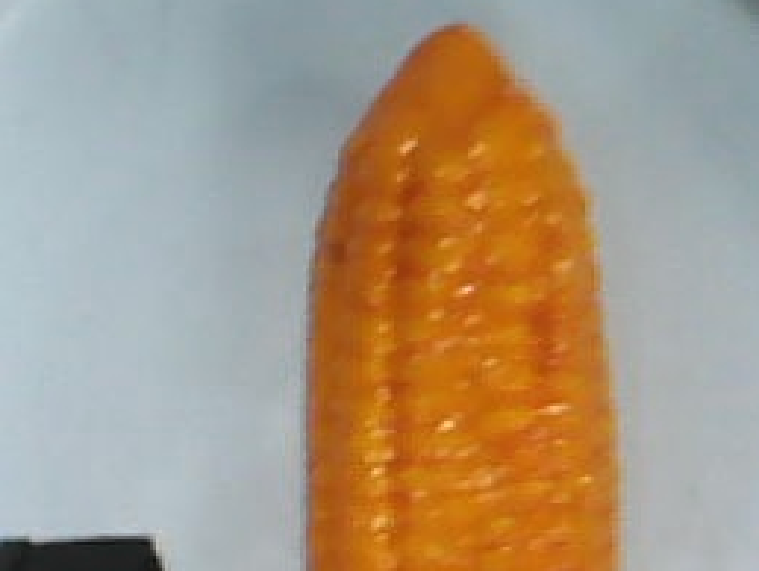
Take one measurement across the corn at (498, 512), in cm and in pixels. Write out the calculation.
True size ≈ 3.8 cm
Opposite edges: (310, 512), (613, 512)
Apparent size = 613 - 310 = 303 px
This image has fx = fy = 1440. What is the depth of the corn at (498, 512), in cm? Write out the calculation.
Distance = focal length × true size / apparent size = 1440 × 3.8 / 303 = 18.1 cm
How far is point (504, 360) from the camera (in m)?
0.176
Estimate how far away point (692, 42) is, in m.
0.203
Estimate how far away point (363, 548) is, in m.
0.177
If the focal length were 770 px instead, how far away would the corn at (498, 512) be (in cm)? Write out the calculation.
Distance = focal length × true size / apparent size = 770 × 3.8 / 303 = 9.7 cm
